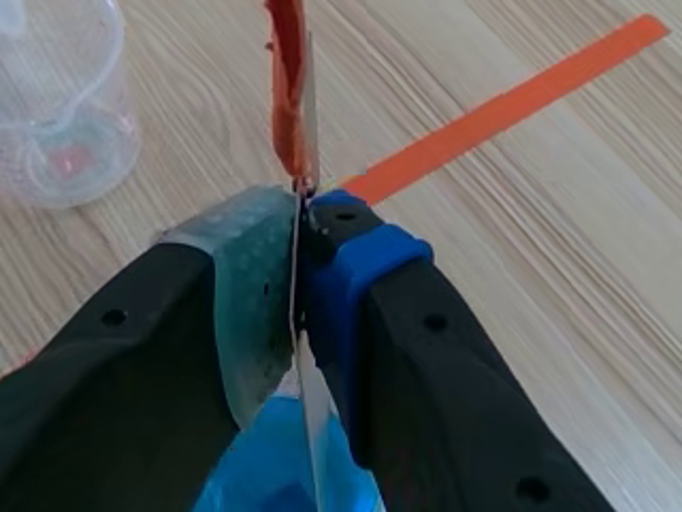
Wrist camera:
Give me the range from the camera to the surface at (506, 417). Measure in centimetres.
7.5 cm
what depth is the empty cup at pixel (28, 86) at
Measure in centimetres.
43.0 cm
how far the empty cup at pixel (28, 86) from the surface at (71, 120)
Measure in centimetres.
8.6 cm
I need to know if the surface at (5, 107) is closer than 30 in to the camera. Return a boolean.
true
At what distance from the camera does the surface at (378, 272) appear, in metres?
0.099 m
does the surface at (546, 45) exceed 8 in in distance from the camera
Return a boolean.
true
